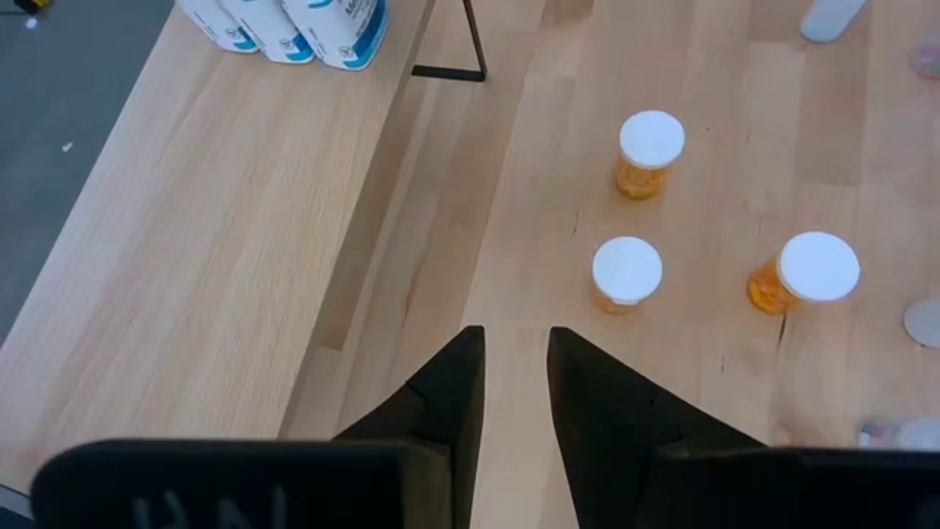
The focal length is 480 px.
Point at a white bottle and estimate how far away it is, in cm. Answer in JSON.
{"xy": [341, 24], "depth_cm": 26.8}
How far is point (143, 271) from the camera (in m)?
0.282
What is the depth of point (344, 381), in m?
0.397
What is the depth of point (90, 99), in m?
1.692
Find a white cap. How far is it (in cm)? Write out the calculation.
Location: (627, 263)
Opposite edges: (603, 245), (652, 294)
Apparent size = sqrt((652 - 603)^2 + (294 - 245)^2) = 69 px
Actual size ≈ 4.5 cm
Distance = focal length * actual size / apparent size = 480 * 4.5 / 69 = 31.3 cm
